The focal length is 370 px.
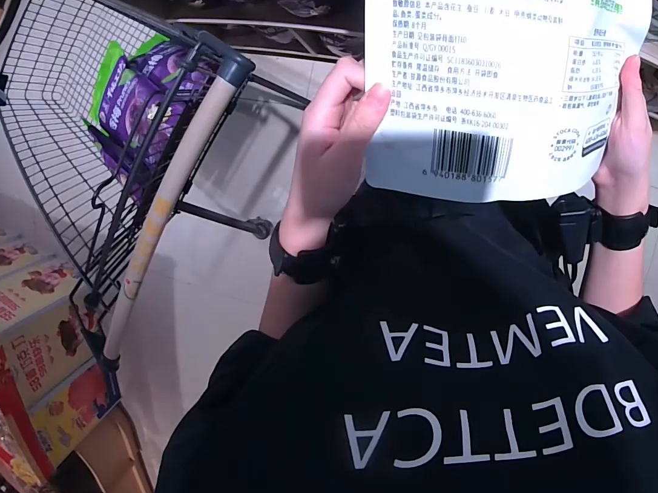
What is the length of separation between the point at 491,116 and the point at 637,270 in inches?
9.39

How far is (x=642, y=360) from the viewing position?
0.545 ft

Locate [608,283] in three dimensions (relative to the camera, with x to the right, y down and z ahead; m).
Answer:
(0.257, 0.044, 0.275)

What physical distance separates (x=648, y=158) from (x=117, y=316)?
62.9 cm

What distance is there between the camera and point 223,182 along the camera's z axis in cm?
139.2

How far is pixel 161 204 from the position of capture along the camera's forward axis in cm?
40.4

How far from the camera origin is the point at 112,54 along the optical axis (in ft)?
2.16

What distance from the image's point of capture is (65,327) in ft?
4.30

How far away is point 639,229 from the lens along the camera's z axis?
240 mm

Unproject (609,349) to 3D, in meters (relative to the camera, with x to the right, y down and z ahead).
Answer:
(0.173, 0.073, 0.181)

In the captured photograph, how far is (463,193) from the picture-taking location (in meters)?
0.22

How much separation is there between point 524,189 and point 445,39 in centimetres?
11.2

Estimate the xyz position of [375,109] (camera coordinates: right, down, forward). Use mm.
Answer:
(26, -78, 202)

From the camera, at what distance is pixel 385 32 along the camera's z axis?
7.12 inches

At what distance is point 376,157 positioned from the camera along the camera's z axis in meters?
0.23
